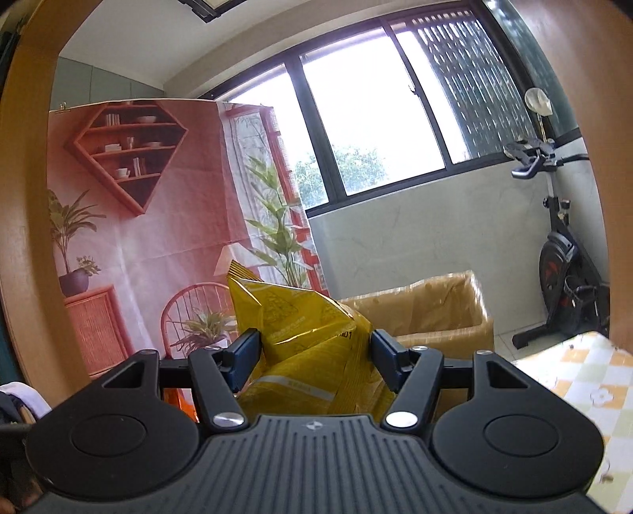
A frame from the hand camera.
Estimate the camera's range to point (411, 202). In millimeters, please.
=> 1686 mm
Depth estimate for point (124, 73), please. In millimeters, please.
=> 1646 mm
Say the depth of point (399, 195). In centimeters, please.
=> 171.2 cm
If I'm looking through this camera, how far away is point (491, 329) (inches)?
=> 8.8 in
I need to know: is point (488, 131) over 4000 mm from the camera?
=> no
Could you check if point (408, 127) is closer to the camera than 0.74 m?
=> no
